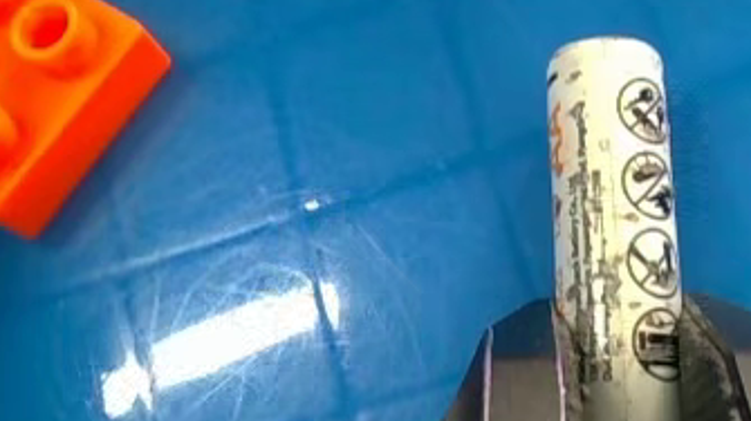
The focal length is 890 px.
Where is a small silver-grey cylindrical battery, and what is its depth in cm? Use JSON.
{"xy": [615, 213], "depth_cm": 9.8}
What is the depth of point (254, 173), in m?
0.123
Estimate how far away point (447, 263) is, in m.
0.116
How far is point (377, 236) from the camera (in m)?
0.118
